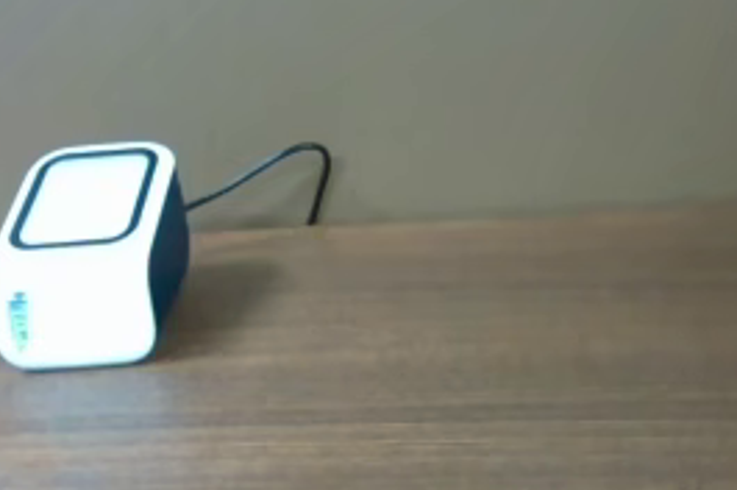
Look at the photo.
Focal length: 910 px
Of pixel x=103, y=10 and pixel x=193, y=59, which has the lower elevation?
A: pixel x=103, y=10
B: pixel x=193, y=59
B
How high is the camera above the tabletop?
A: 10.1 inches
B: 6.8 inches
A
